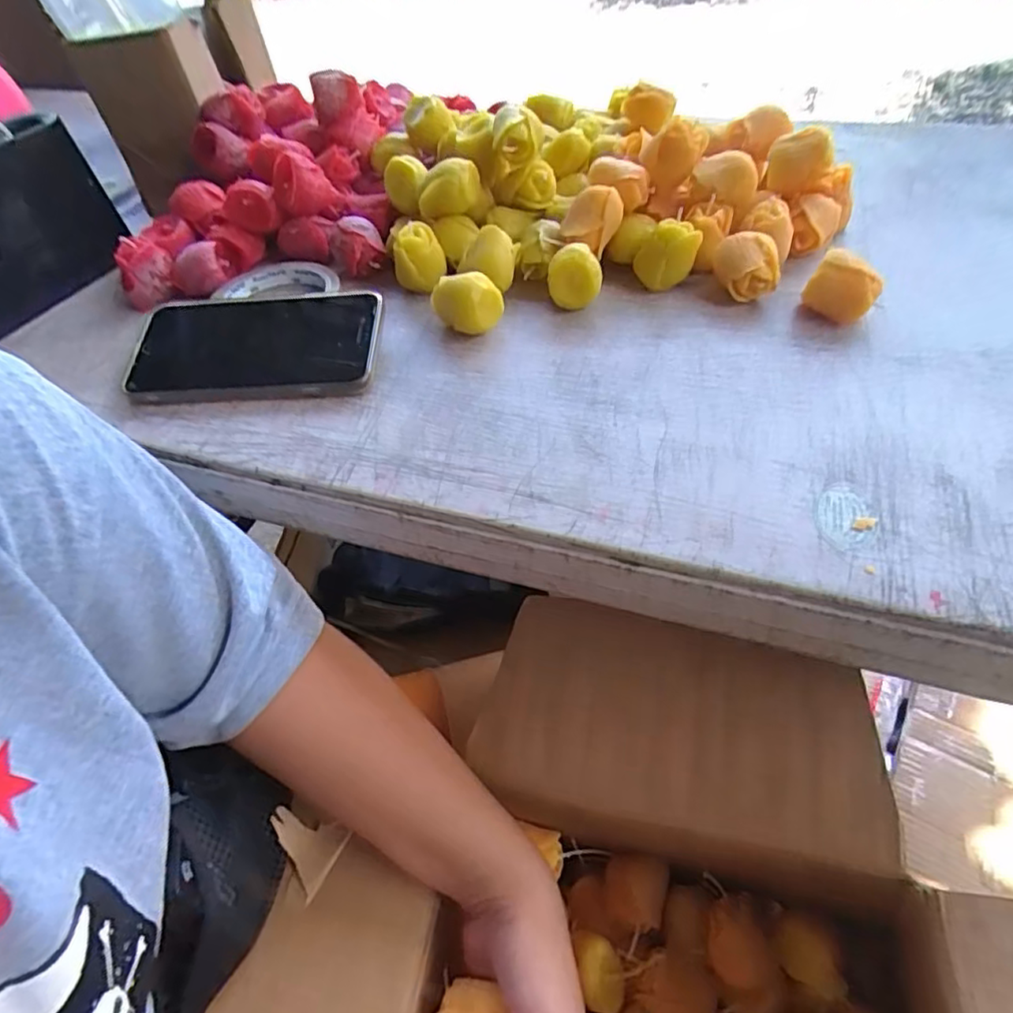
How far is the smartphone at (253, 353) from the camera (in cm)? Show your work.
Opposite edges: (132, 357), (377, 344)
Real span parallel to the image plane: about 15.4 cm
Apparent span = sqrt((377 - 132)^2 + (357 - 344)^2) = 245 px
Focal length: about 620 px
Distance = focal length * real span / apparent span = 620 * 15.4 / 245 = 39.0 cm
